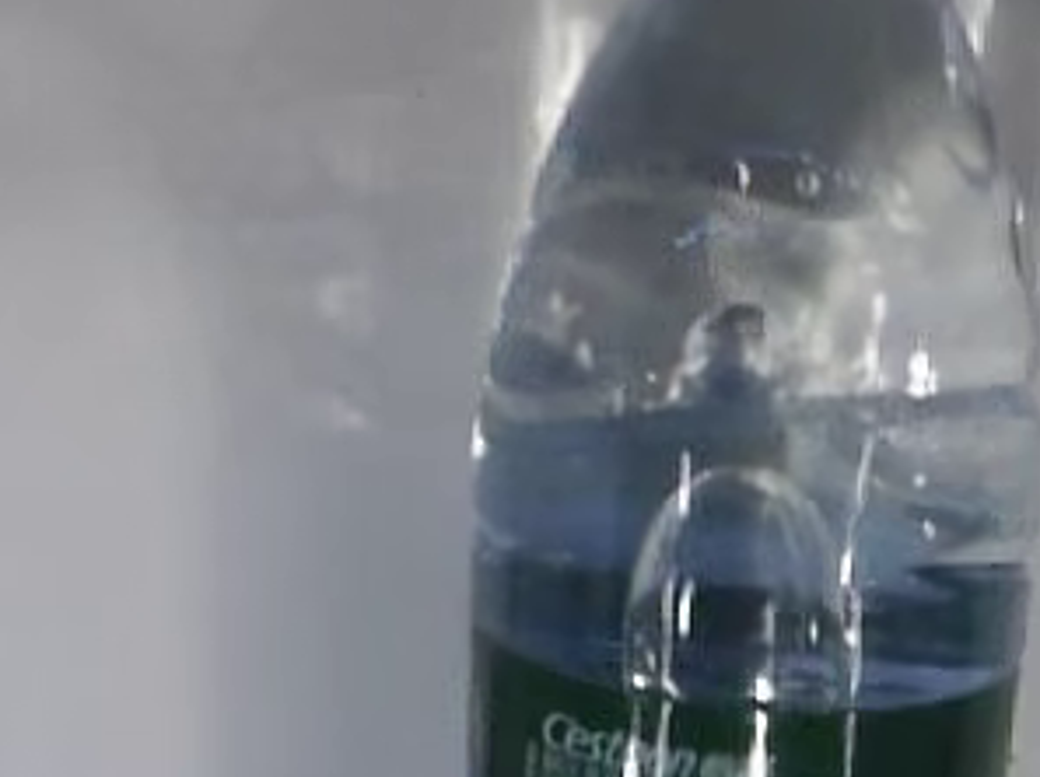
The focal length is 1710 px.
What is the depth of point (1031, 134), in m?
0.20
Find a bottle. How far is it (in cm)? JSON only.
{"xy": [761, 421], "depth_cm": 16.0}
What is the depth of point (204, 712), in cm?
22.8
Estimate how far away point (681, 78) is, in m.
0.16
